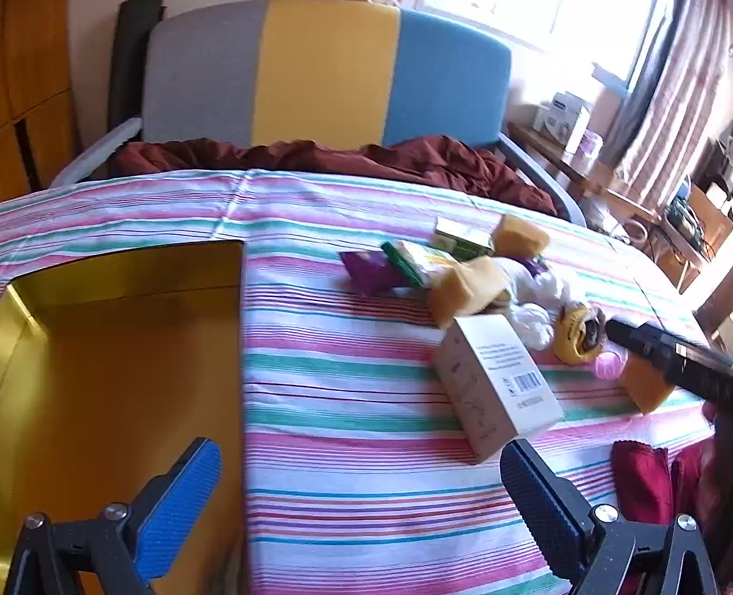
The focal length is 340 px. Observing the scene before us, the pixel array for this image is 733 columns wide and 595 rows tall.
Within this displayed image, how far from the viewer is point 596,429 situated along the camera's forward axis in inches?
9.55

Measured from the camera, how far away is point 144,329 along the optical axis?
237mm

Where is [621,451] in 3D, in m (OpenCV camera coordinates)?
(0.234, 0.129, 0.213)

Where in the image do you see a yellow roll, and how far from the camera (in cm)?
(578, 334), 26.6 cm

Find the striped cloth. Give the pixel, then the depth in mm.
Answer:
[362, 484], 185 mm

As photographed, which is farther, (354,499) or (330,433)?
(330,433)

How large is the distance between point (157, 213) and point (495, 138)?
0.989 meters

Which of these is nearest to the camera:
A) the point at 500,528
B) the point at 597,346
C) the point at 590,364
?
the point at 500,528

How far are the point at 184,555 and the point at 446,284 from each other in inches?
10.72

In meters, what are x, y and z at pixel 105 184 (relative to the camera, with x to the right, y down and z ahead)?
(-0.429, -0.208, 0.412)

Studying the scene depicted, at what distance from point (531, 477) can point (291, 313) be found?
229 millimetres

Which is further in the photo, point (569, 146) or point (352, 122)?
point (569, 146)

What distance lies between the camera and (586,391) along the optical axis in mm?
276

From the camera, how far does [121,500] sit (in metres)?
0.141

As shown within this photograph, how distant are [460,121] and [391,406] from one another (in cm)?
96.2

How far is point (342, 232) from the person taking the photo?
373 millimetres

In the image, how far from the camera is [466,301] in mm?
253

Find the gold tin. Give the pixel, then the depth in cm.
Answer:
(89,375), 19.7 cm

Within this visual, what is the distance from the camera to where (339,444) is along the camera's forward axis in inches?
7.97

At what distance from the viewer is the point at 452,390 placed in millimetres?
240

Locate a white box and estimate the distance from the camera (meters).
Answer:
(496, 383), 0.199 meters
